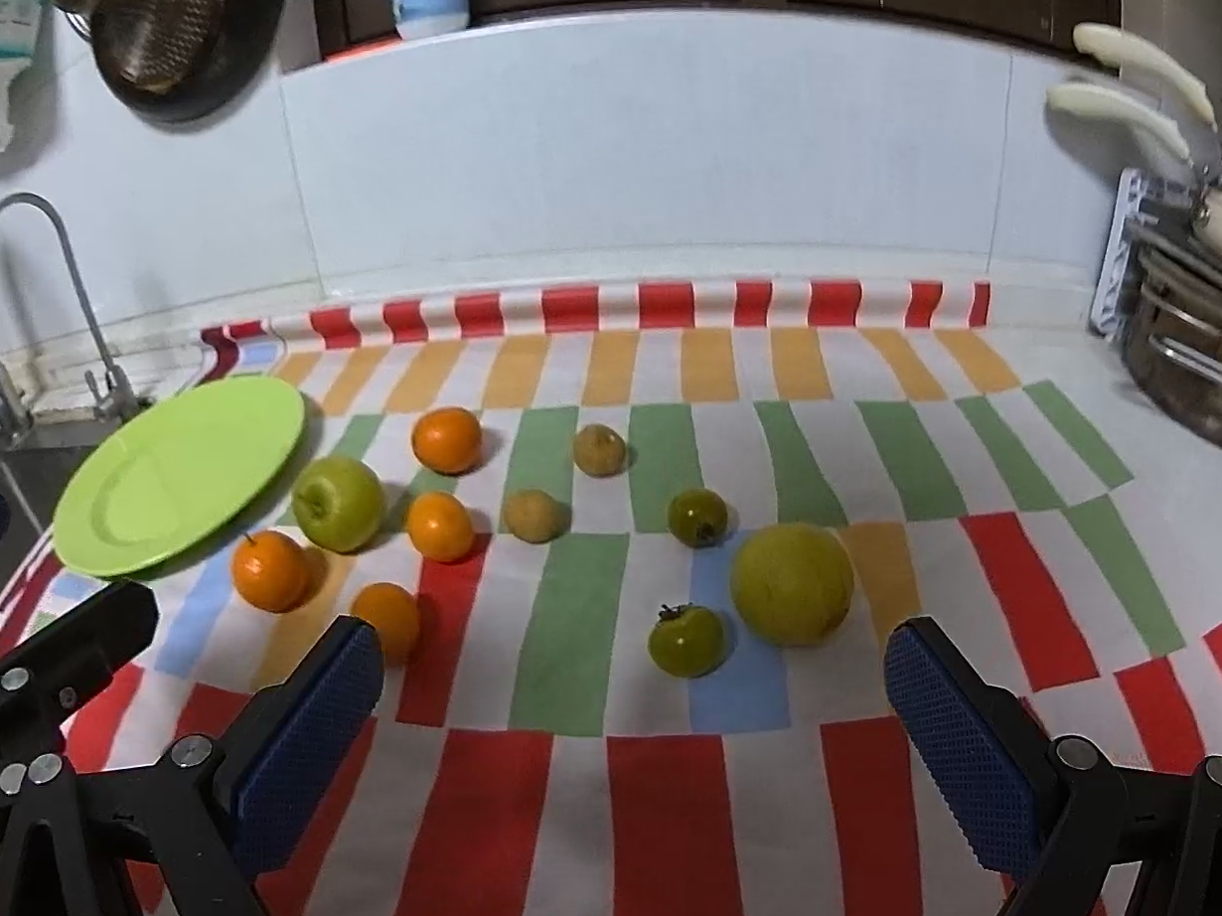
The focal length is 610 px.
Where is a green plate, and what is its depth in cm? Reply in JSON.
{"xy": [169, 478], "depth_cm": 34.4}
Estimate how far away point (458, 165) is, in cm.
42.6
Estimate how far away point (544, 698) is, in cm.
22.3
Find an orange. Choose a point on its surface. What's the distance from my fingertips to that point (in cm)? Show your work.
Where the fingertips would meet: at (639, 607), depth ≈ 12.9 cm
Orange: at (445, 438), depth ≈ 32.6 cm
Ahead = object depth - fingertip depth = 32.6 - 12.9 = 19.7 cm
Right of the fingertips ≈ -10.5 cm
Down from the fingertips ≈ -3.6 cm
Total distance = sqrt(ahead^2 + right^2 + down^2) = sqrt(19.7^2 + (-10.5)^2 + (-3.6)^2) = 22.6 cm
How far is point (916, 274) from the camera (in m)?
0.458
